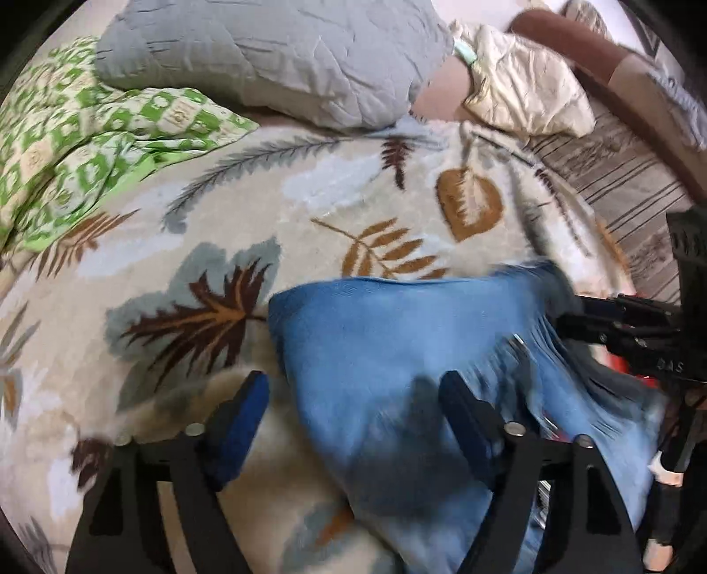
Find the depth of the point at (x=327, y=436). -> Approximately 10.0 cm.
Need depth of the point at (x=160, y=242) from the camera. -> 18.3 cm from the camera.
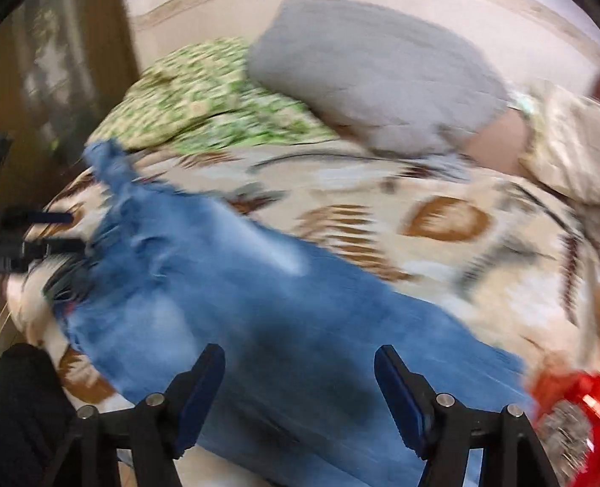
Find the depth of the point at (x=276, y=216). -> Approximately 35.3 cm.
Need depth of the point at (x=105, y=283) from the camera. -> 23.5 cm from the camera.
